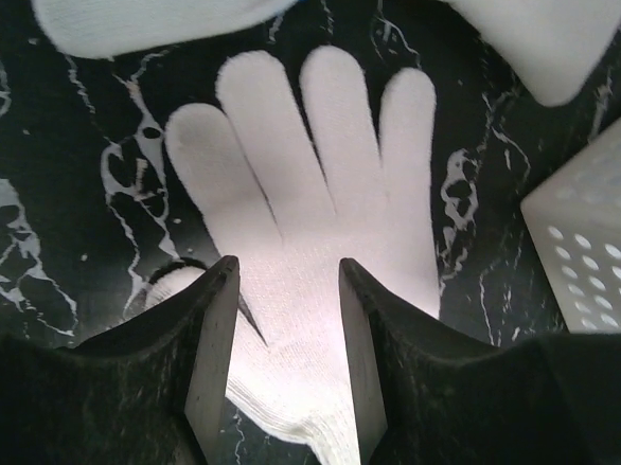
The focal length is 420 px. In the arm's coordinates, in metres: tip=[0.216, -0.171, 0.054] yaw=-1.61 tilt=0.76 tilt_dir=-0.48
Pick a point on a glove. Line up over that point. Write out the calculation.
Glove: at (290, 210)
Where the gripper would land: (257, 240)
Gap right in the picture ≈ 0.016 m
Gap up in the picture ≈ 0.013 m
Picture right, in the arm's axes = (cos(yaw), sin(yaw)) = (cos(-1.61), sin(-1.61)) = (-0.039, -0.999)
Picture up, in the arm's axes = (-sin(yaw), cos(yaw)) = (0.999, -0.039)
Move = gap right × picture right + gap up × picture up = 0.016 × (-0.039, -0.999) + 0.013 × (0.999, -0.039) = (0.012, -0.016) m
Target = tip + move = (0.216, -0.171) + (0.012, -0.016) = (0.228, -0.187) m
Length of the move = √(0.012² + (-0.016)²) = 0.02000 m
Lined up before the move (within 0.02 m)? 0.02000 ≥ 0.02, so no
